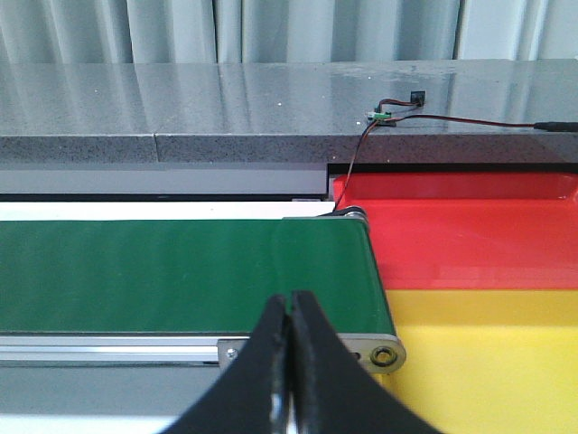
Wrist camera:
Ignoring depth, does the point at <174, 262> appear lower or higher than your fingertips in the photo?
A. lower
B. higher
B
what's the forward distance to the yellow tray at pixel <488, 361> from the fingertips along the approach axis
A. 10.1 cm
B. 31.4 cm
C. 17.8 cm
C
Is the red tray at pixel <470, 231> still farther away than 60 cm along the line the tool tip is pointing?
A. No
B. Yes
A
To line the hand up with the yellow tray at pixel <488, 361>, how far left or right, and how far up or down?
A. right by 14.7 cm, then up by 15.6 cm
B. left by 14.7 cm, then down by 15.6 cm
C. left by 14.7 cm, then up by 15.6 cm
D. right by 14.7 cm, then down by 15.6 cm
D
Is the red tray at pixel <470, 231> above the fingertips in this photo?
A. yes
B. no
A
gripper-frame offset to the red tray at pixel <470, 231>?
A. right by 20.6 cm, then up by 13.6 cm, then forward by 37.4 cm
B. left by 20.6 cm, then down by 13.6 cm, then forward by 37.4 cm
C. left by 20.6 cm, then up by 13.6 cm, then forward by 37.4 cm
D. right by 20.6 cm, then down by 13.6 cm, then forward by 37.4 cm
D
